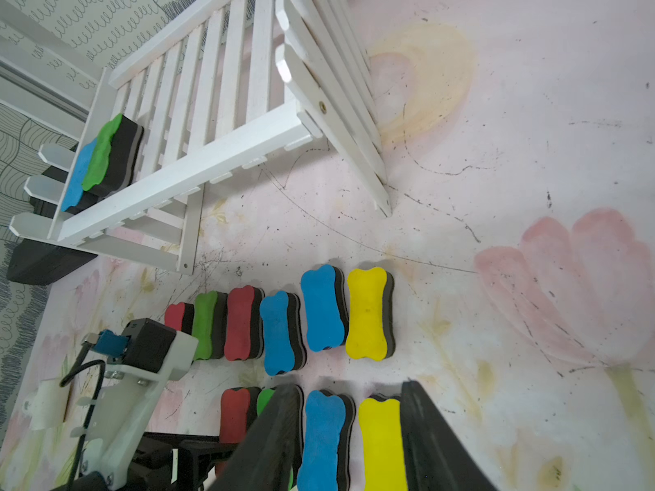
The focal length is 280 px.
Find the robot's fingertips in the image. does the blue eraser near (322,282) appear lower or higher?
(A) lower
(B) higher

B

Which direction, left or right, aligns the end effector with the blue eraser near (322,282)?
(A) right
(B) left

B

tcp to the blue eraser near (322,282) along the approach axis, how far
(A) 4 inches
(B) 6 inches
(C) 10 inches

B

